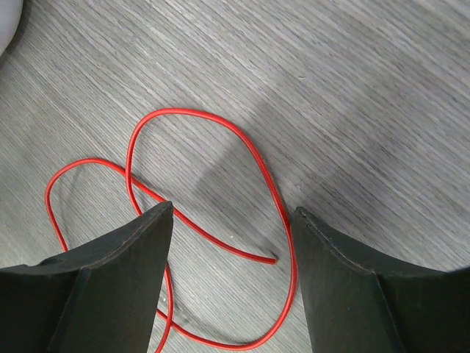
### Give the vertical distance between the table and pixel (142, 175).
roughly 0 millimetres

